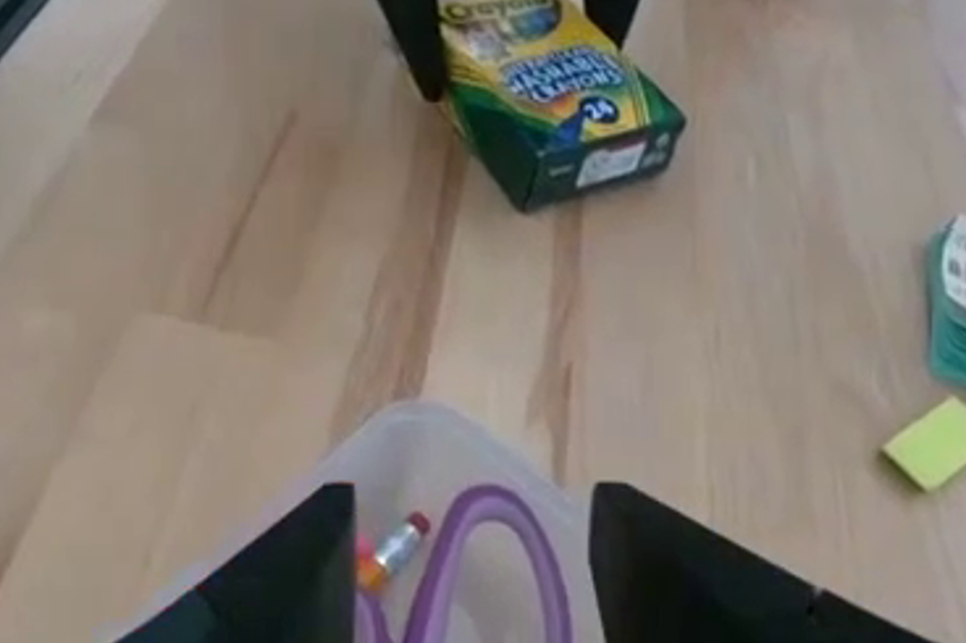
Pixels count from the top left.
**If I crop the image to keep only what lies right of the gripper, will the tiny yellow eraser located at (948, 434) still be in the crop?**
yes

**Which way does the purple-handled scissors located at (486, 505) slide in the picture if it's pulled toward the tiny yellow eraser located at (948, 434), left or right?**
right

